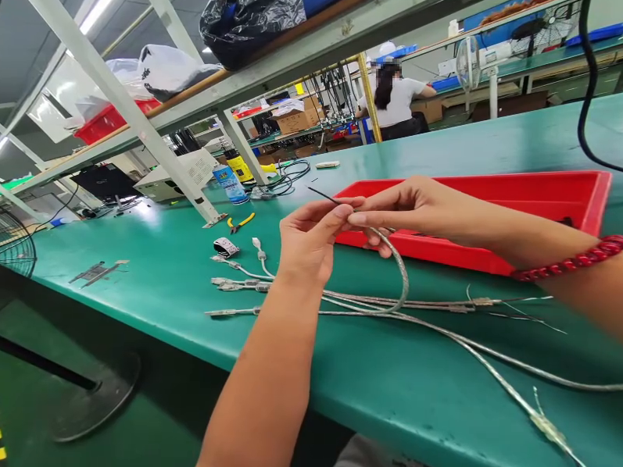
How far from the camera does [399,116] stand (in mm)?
2275

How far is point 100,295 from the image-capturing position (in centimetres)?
53.2

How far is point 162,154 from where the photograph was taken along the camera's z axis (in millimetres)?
603

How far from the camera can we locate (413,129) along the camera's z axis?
100.00 inches

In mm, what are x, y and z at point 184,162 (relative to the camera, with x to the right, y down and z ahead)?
(-721, -542, 1259)

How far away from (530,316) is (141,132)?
844 millimetres

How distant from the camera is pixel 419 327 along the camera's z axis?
302mm

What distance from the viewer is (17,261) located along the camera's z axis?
120.5 cm

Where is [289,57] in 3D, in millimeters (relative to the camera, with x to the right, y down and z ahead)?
(-37, -387, 382)

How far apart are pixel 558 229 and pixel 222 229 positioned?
0.680m

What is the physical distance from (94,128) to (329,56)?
0.778m

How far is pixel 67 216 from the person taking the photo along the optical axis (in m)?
1.951

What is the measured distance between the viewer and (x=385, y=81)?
85.30 inches

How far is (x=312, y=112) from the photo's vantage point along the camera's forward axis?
3.085 metres

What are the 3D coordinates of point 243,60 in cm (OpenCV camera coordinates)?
(-11.5, -39.4, 38.1)
